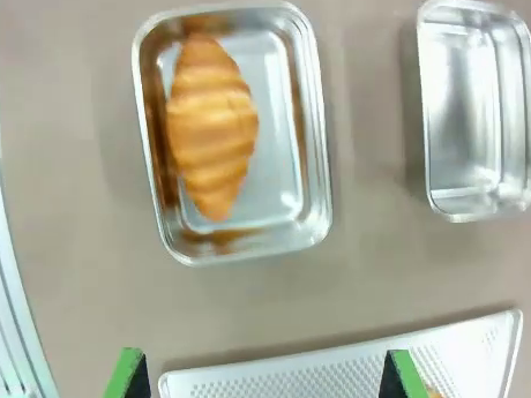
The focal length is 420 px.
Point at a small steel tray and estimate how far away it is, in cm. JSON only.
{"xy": [281, 215], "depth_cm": 35.1}
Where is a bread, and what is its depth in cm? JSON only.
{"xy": [211, 111], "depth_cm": 28.5}
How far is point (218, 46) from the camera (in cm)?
29.1
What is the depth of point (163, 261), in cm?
35.6
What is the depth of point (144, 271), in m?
0.356
